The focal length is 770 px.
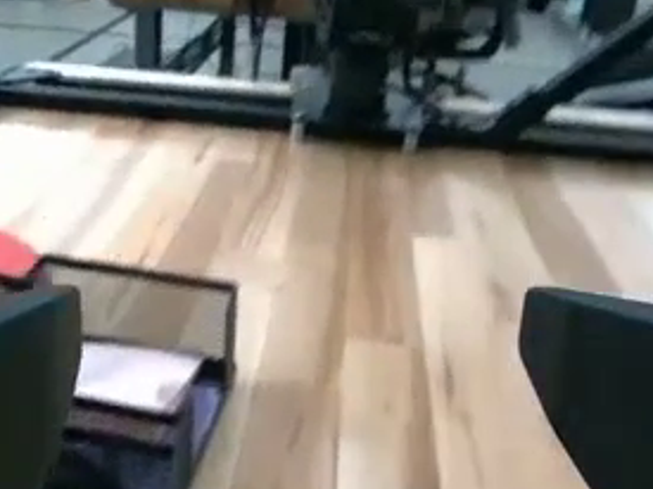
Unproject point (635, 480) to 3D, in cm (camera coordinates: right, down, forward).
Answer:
(3.5, 2.7, 9.3)

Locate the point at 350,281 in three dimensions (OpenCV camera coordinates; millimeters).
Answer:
(14, 24, 518)

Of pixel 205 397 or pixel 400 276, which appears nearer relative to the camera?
pixel 205 397

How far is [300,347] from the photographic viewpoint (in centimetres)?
44.3

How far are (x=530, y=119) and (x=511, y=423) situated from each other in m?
0.436

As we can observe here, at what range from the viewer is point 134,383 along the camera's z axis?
0.380 m

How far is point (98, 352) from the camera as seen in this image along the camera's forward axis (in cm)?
40.3

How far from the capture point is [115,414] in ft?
0.996

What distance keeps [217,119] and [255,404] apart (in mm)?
456

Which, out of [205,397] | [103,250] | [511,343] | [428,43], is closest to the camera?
[205,397]

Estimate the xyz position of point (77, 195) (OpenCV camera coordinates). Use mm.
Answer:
(-202, -39, 602)

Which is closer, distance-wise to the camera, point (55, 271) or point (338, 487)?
point (338, 487)

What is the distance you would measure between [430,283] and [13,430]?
0.450 meters

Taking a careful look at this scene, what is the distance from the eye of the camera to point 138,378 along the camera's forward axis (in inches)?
15.06

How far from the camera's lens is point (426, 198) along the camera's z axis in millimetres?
660

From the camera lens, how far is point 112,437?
0.997 feet

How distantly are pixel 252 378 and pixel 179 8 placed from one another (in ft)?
5.010

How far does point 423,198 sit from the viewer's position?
25.98 inches

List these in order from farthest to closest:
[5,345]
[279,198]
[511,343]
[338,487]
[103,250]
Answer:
[279,198] > [103,250] > [511,343] > [338,487] > [5,345]

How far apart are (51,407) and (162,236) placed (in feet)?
1.513

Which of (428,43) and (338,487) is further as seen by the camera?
(428,43)

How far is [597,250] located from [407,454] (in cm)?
29.3

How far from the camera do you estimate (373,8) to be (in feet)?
2.348
